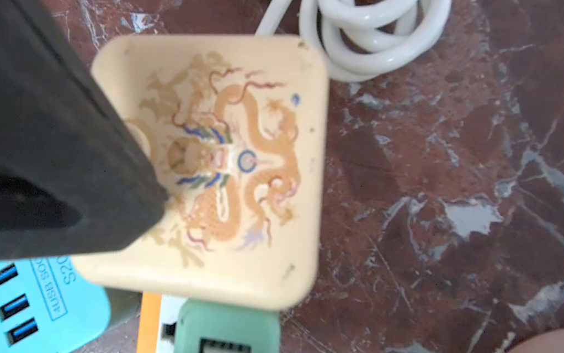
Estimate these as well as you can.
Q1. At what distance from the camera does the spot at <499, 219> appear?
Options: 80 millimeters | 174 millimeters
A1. 174 millimeters

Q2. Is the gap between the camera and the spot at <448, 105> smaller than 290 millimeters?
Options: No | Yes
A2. Yes

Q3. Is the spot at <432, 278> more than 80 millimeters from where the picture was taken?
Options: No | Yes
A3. Yes

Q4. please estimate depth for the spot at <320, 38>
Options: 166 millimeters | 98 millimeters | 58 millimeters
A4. 166 millimeters

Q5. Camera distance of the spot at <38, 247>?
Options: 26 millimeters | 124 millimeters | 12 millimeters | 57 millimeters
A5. 57 millimeters

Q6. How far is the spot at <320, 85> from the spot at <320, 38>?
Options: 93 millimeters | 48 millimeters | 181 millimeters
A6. 93 millimeters

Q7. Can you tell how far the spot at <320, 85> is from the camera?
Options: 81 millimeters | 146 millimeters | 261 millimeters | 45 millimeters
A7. 81 millimeters

